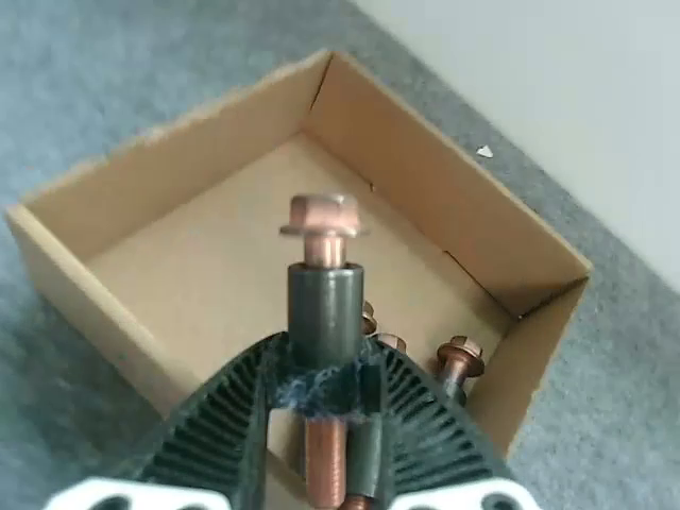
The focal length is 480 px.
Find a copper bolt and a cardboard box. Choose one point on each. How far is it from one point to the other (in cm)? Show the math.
Copper bolt: pixel (459, 356), depth ≈ 20.2 cm
Cardboard box: pixel (154, 247), depth ≈ 19.3 cm
Difference across the image ≈ 13.3 cm
Depth difference = 20.2 - 19.3 = 0.9 cm
Distance = √(difference across the image² + depth difference²) = √(13.3² + 0.9²) = 13.3 cm
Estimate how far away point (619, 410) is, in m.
0.242
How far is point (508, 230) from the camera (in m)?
0.218
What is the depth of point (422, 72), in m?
0.333
